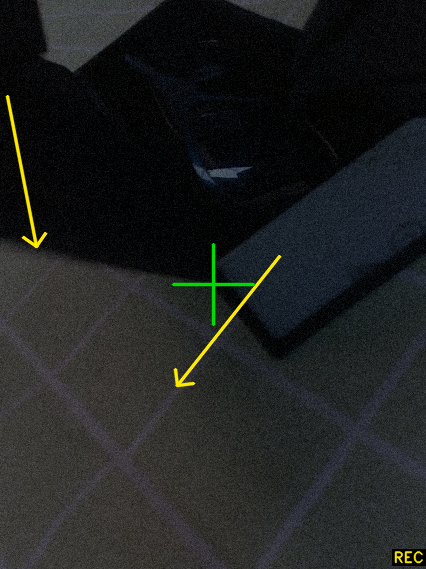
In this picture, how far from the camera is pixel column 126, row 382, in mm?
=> 152
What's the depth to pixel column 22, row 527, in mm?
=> 137
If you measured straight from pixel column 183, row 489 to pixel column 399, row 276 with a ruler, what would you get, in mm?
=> 72
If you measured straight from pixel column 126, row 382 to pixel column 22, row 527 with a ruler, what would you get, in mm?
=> 44
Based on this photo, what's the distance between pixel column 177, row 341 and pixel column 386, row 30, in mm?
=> 99
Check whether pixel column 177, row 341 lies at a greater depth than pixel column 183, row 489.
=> yep
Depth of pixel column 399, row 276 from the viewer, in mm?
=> 131
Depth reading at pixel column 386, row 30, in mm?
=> 77
